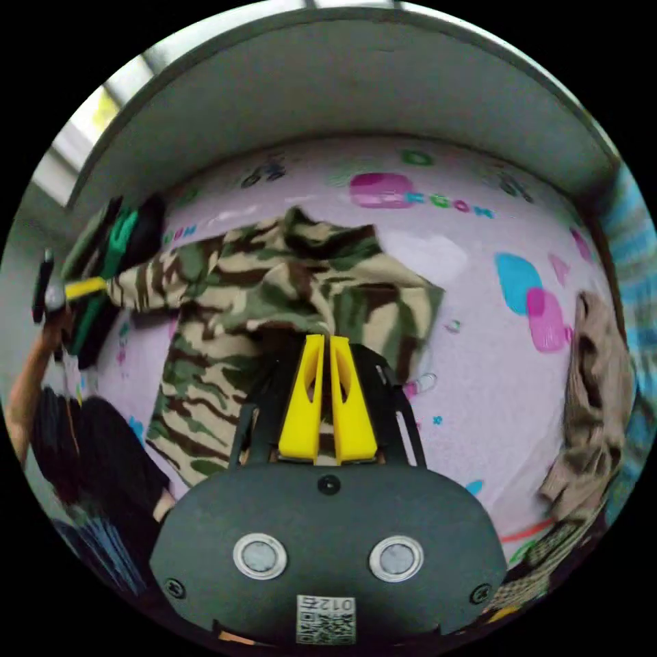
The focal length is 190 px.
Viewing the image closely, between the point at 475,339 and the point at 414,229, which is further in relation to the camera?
the point at 414,229

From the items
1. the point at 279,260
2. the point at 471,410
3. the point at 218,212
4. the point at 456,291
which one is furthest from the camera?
the point at 218,212

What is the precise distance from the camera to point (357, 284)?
24.8 cm

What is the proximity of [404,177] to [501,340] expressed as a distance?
14.05 inches

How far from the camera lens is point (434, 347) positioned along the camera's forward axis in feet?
0.749

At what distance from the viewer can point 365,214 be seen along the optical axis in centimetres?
29.0

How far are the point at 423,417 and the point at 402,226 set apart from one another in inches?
11.35

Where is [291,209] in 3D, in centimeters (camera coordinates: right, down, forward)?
(-6.4, -20.5, 27.5)

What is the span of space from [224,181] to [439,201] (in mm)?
549

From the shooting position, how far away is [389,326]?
0.228 meters

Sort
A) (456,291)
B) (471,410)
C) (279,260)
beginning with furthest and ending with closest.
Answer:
(279,260), (456,291), (471,410)

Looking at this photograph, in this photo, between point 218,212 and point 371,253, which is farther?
point 218,212

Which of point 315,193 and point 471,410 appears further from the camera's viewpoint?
point 315,193

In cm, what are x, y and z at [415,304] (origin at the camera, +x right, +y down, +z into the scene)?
(10.8, -3.6, 22.6)

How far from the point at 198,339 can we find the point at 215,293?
0.083m

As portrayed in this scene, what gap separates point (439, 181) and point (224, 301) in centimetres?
48.9

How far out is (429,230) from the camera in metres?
0.267

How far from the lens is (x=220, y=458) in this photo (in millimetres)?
232

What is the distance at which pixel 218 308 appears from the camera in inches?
11.11

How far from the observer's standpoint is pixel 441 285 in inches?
9.66

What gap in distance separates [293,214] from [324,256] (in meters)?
0.095

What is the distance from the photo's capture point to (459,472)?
0.184m

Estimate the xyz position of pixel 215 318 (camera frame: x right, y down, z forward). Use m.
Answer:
(-0.187, -0.023, 0.279)
